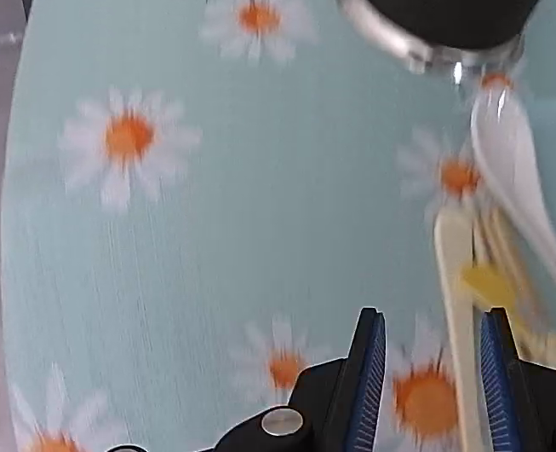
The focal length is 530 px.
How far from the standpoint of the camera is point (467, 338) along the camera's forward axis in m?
0.193

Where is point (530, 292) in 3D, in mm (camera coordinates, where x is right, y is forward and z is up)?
(106, 204, -30)

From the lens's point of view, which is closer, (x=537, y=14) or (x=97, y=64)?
(x=97, y=64)

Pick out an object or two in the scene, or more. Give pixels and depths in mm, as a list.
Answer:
- cream spoon (466, 444): 173 mm

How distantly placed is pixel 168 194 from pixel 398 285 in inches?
3.90

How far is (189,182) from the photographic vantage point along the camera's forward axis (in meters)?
0.215

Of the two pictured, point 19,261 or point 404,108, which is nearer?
point 19,261

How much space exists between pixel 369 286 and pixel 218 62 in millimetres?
129

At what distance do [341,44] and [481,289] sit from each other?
14.6cm

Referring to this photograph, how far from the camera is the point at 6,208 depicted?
0.200 m

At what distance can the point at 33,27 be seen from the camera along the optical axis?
0.247 meters

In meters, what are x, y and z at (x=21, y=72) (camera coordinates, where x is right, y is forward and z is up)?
(-0.132, 0.232, 0.070)

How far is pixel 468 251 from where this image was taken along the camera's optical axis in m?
0.211

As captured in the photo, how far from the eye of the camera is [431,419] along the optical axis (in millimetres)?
178

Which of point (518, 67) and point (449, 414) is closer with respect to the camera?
point (449, 414)

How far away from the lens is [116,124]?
0.735 feet

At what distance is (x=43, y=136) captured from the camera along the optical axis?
0.217 metres

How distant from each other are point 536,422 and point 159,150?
0.185 metres
